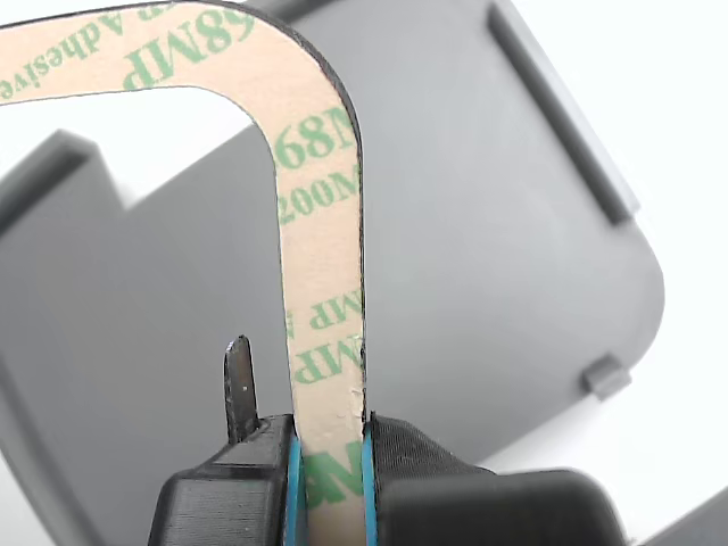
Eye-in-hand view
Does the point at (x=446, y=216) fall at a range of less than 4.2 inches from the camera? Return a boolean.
False

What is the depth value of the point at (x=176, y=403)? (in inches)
Roughly 11.4 inches.

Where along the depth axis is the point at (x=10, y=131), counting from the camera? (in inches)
About 12.2 inches.

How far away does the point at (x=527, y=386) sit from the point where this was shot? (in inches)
10.2 inches or so.

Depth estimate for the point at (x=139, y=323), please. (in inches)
Depth: 11.5 inches.

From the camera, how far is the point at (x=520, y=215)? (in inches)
Somewhere near 10.2 inches.

